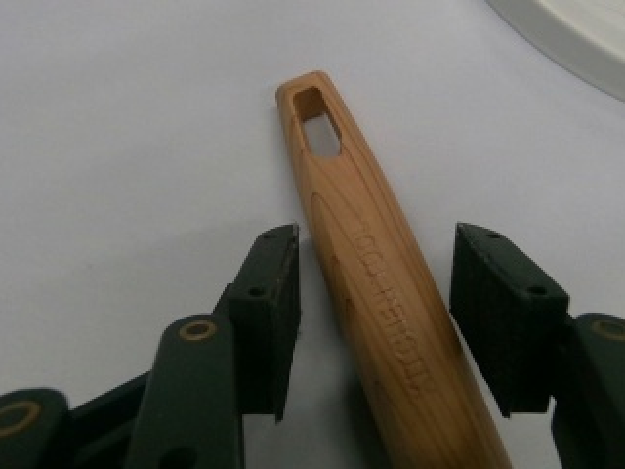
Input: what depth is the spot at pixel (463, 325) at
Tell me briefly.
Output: 3.4 in, roughly.
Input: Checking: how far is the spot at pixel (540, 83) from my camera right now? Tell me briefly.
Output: The spot at pixel (540, 83) sits about 5.1 in away.
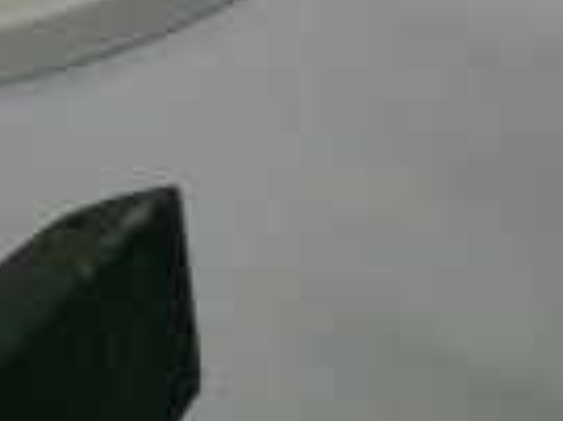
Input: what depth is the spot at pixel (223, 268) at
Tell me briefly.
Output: 5.9 in, roughly.
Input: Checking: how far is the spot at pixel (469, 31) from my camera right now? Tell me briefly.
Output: The spot at pixel (469, 31) sits about 6.6 in away.
